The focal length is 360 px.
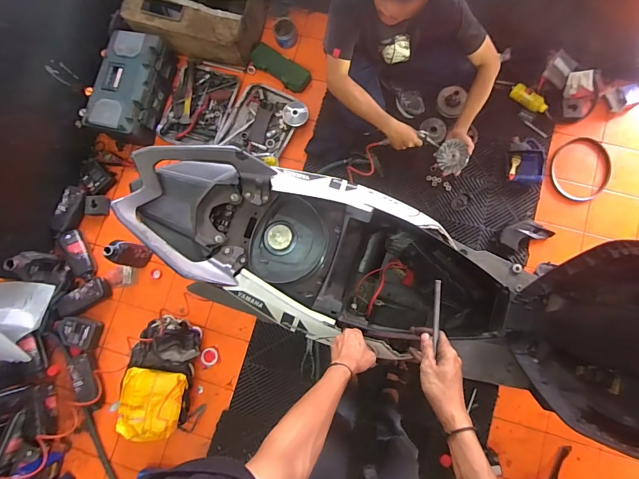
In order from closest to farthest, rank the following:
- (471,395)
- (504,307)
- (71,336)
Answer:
1. (504,307)
2. (471,395)
3. (71,336)

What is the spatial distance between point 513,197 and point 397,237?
30.41 inches

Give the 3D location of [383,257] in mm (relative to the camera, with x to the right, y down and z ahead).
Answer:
(168, 46, 933)

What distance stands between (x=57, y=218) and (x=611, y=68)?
226.5 cm

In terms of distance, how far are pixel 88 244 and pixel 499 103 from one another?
1.82 metres

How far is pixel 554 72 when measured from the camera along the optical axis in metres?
1.40

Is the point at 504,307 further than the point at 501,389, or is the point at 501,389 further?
the point at 501,389

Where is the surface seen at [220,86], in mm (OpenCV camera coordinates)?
(-431, -669, 1591)

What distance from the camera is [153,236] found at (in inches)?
27.53

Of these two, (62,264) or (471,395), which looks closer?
(471,395)

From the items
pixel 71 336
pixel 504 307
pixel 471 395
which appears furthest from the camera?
pixel 71 336

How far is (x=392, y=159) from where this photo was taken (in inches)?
58.31

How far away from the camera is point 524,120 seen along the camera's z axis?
4.753 feet

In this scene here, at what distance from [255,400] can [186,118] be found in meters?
1.20

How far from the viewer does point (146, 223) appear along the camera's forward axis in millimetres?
711

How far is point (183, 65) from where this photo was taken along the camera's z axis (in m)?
1.58

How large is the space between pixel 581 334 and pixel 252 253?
2.246ft

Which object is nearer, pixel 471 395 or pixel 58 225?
pixel 471 395

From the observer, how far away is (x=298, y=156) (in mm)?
1532

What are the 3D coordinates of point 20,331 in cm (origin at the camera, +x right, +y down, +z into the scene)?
(-115.3, 35.6, 143.2)

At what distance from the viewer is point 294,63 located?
5.130ft

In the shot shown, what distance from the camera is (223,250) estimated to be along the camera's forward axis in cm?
79.2

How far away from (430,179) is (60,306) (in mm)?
1543
